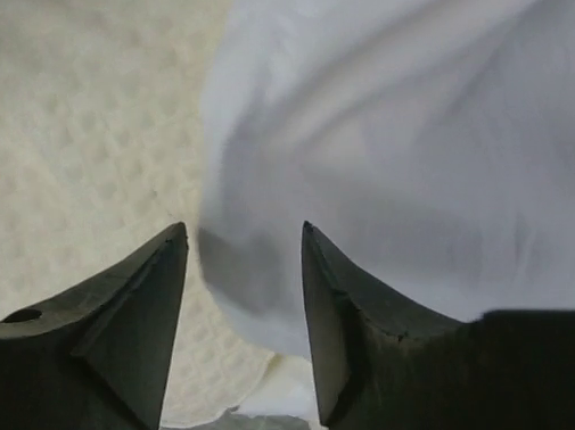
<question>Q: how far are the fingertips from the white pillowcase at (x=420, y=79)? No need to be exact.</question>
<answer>4 in.</answer>
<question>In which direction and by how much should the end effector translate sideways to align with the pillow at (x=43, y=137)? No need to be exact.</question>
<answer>4 in to the left.</answer>
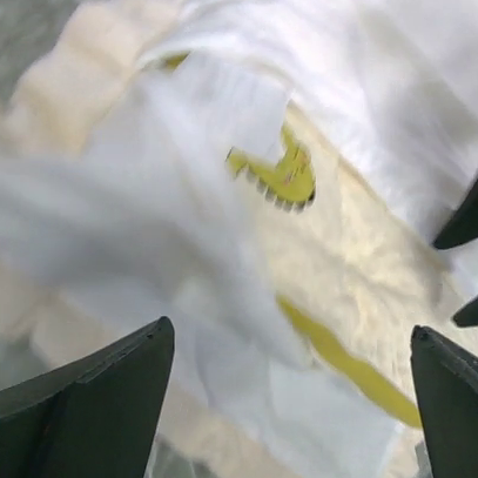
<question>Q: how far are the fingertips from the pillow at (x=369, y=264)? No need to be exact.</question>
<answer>7 in.</answer>
